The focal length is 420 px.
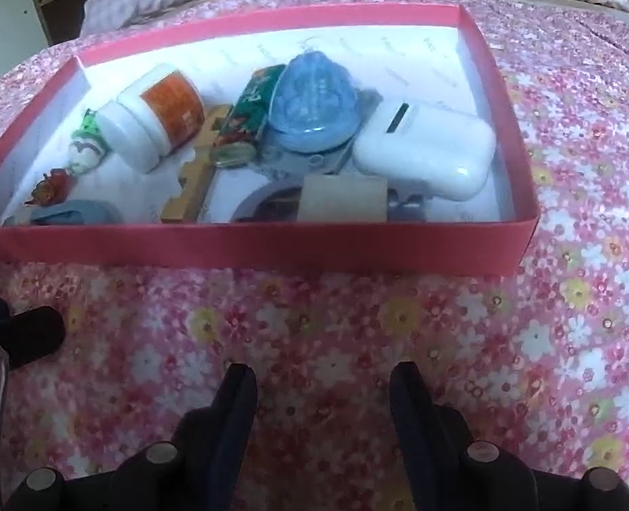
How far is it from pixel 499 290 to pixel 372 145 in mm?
70

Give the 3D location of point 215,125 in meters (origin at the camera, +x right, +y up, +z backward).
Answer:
(-0.049, 0.064, -0.193)

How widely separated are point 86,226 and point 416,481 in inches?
5.34

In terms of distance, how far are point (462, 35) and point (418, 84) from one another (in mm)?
46

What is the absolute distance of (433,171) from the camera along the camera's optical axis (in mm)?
147

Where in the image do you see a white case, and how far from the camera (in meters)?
(426,152), 0.147 meters

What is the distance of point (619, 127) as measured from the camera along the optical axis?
175 mm

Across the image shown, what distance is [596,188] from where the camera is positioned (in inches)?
6.05

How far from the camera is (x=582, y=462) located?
95mm

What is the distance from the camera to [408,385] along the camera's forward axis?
0.101m

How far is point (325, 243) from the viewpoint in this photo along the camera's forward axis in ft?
0.427

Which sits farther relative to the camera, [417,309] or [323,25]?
[323,25]

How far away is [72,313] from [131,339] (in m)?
0.037

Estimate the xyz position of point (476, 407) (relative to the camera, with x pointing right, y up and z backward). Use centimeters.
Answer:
(4.9, -4.6, -11.4)

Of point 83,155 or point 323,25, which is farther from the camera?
point 323,25

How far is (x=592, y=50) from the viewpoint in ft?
0.951

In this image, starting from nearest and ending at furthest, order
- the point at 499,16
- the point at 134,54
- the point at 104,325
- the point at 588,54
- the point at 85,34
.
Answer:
the point at 104,325, the point at 134,54, the point at 588,54, the point at 499,16, the point at 85,34

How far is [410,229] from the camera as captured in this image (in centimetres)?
11.9
